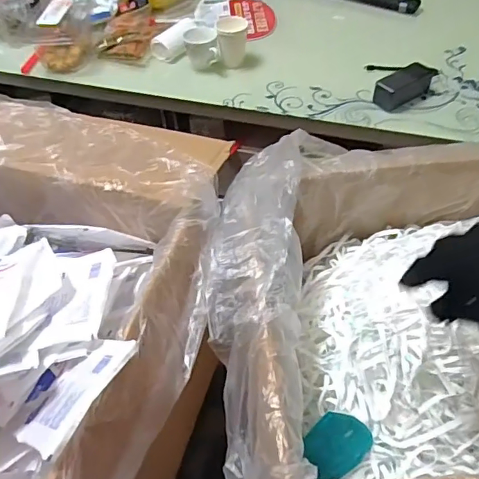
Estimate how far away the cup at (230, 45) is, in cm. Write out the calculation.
Edges: (232, 15), (229, 68)
True span ≈ 12.2 cm
Apparent span = √((232 - 229)² + (68 - 15)²) = 53 px
Focal length ≈ 480 px
Distance = focal length · true span / apparent span = 480 · 12.2 / 53 = 110.5 cm
